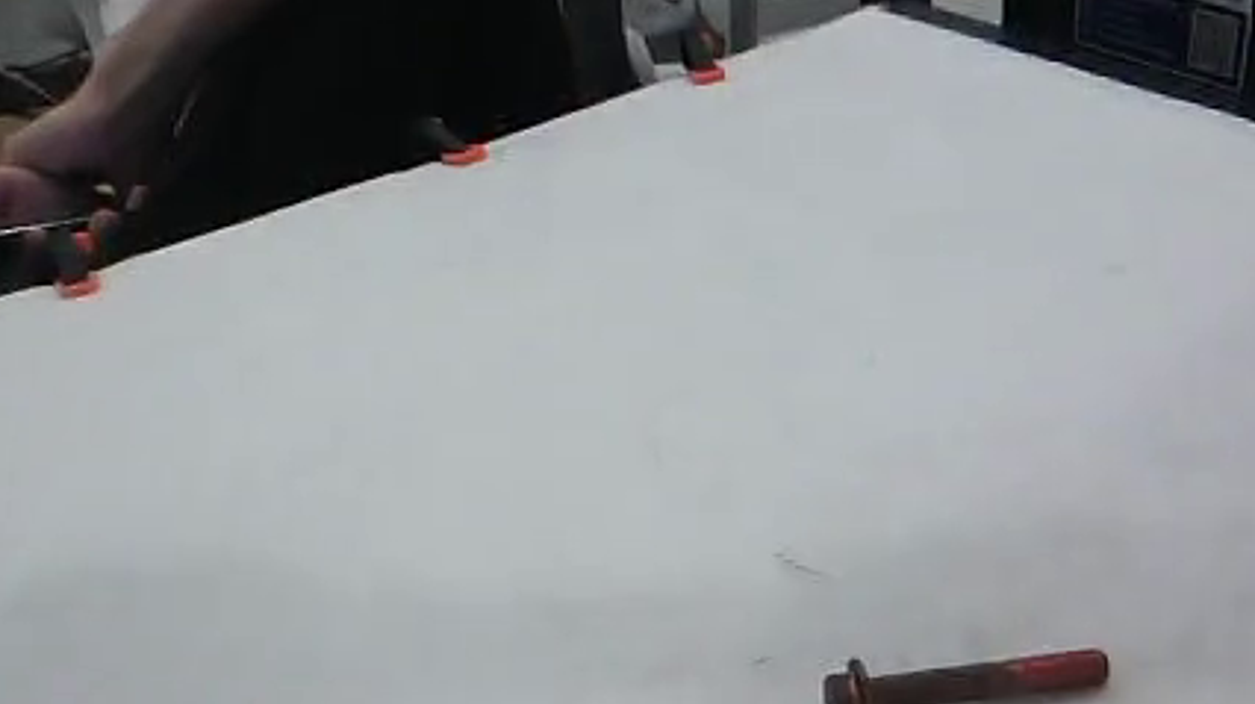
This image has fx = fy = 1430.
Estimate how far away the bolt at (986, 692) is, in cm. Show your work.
Physical size ~ 6.9 cm
Opposite edges: (827, 701), (1094, 687)
Size in the image = sqrt((1094 - 827)**2 + (701 - 687)**2) = 267 px
Depth = focal length * physical size / size in the image = 1430 * 6.9 / 267 = 37.0 cm
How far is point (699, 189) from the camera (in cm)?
65.7
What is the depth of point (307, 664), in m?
0.415
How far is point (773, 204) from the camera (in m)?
0.633
